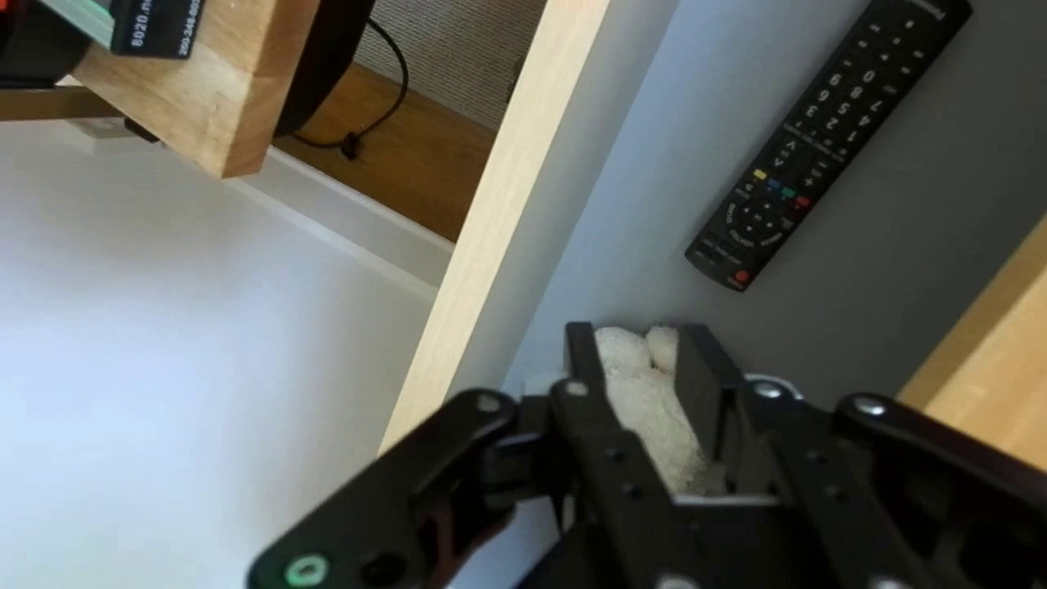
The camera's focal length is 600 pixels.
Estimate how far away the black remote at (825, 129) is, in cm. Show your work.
Actual size ≈ 4.7 cm
Opposite edges: (796, 105), (855, 154)
Size in pixels = √((855 - 796)² + (154 - 105)²) = 77 px
Depth = focal length × actual size / size in pixels = 600 × 4.7 / 77 = 36.6 cm
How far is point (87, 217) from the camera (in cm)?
84.0
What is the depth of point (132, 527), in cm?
54.3
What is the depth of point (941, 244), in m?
0.389
